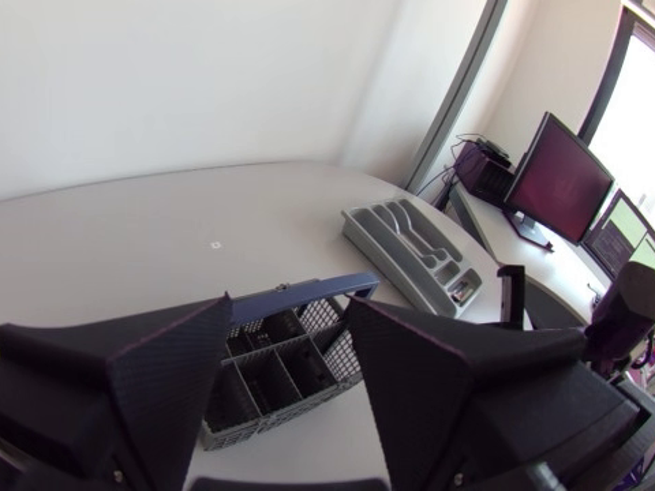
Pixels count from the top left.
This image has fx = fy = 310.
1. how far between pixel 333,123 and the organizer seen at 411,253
51.9 centimeters.
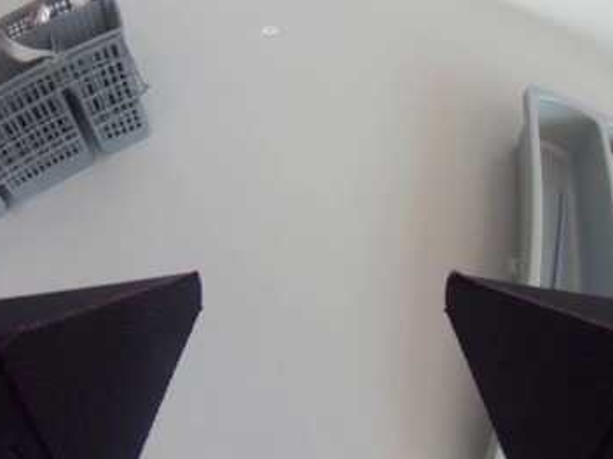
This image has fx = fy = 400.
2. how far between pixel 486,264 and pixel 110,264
29.0 centimeters.
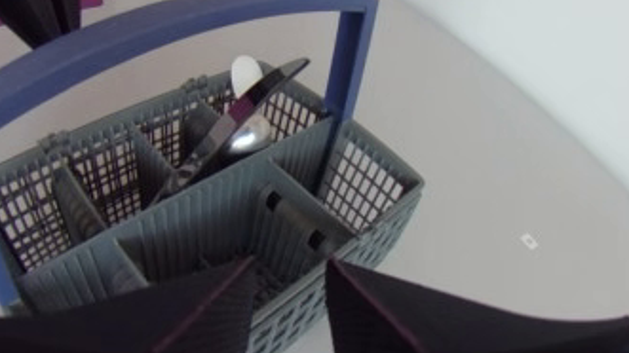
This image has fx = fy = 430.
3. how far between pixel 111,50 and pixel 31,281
11.5 centimeters.
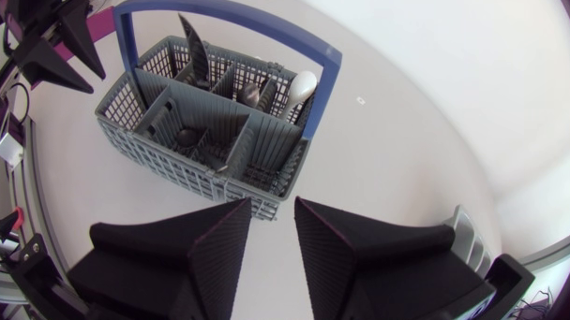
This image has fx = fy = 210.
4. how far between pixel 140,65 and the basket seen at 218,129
13.5 centimeters.
